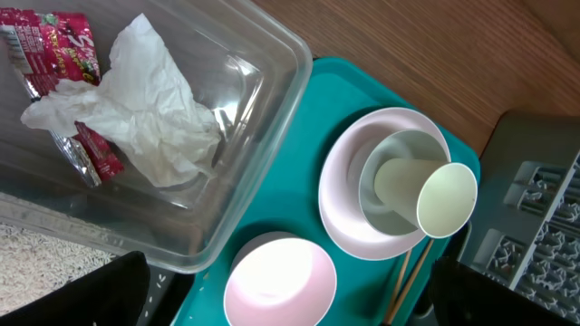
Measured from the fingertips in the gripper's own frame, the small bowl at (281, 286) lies 1.1cm to the left, 20.5cm down and 17.2cm forward.
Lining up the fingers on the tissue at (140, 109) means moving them 12.3cm to the left and 0.7cm up.
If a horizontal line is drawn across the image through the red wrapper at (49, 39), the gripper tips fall below it.
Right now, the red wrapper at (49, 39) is 24.9cm from the gripper tips.
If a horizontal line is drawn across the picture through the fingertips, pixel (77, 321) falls below it.
